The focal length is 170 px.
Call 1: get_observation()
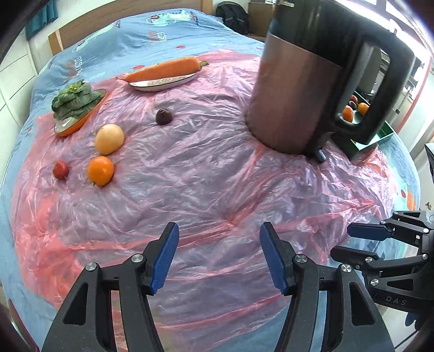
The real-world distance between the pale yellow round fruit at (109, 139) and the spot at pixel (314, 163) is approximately 31.5 cm.
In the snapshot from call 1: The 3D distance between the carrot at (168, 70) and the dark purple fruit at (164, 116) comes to 17.9 cm.
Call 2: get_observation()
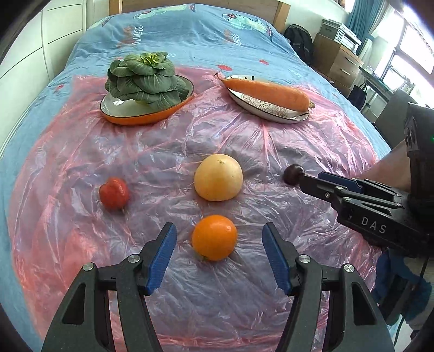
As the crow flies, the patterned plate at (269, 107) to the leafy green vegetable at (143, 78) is 22.4 cm.
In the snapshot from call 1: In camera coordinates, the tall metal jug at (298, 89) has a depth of 15.5 cm.
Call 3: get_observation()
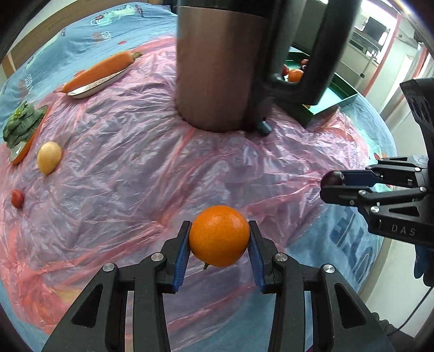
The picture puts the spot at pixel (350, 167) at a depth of 18.5 cm.
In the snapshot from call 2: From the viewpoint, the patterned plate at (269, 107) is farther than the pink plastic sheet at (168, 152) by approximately 9.4 cm.
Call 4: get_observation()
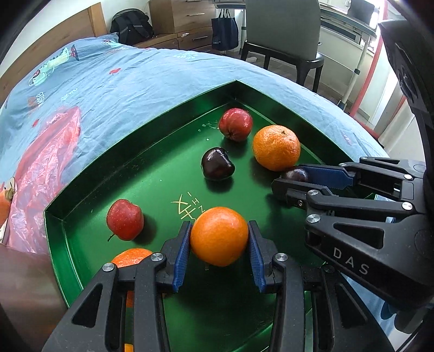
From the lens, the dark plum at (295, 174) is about 12.7 cm away.
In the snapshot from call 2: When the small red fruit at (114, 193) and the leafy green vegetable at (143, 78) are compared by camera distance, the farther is the leafy green vegetable.
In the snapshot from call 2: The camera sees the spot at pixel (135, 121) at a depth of 20.2 cm.
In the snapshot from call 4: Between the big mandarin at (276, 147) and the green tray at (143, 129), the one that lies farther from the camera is the green tray.
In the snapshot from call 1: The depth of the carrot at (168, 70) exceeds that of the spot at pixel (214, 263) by 16.3 cm.
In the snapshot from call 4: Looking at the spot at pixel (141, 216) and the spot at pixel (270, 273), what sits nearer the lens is the spot at pixel (270, 273).
